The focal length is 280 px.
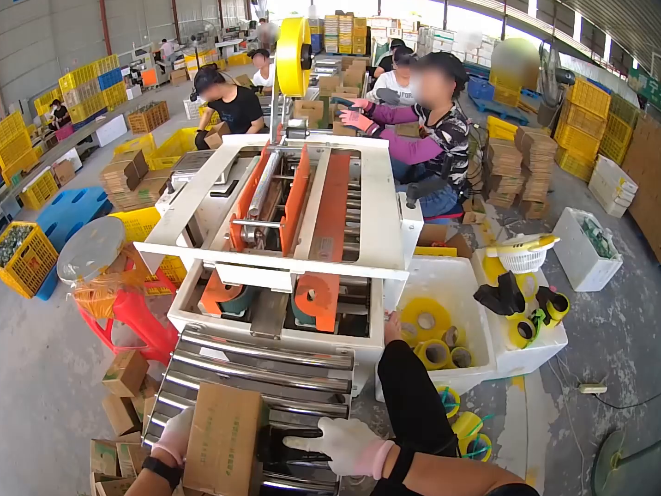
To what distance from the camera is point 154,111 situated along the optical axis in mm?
3335

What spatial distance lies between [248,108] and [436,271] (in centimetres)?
173.4

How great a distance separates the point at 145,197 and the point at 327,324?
58.11 inches

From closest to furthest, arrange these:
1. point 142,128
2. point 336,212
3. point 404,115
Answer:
point 336,212 → point 404,115 → point 142,128

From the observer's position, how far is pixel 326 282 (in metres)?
0.613

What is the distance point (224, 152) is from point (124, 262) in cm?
54.2

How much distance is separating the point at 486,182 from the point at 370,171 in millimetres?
1846

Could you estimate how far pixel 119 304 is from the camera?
29.82 inches

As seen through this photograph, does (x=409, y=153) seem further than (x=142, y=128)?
No

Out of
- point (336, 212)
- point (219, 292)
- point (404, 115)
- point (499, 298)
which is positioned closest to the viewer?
point (219, 292)

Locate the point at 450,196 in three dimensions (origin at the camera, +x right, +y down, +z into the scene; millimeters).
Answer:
(642, -271, 1390)

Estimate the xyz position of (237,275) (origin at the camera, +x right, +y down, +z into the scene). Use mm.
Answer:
(-175, 52, 515)

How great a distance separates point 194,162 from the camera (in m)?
1.441

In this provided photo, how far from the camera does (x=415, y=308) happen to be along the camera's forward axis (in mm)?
1241

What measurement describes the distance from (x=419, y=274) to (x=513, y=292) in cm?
45.0

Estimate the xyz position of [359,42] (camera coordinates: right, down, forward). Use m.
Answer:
(1.194, -7.437, 8.247)

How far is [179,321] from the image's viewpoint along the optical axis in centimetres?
60.2

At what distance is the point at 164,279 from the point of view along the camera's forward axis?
113.4cm

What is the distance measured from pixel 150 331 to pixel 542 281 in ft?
5.303

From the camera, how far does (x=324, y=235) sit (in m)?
0.731

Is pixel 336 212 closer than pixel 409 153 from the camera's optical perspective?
Yes

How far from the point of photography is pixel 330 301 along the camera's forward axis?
58.9 centimetres

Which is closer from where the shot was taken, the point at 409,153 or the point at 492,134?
the point at 409,153
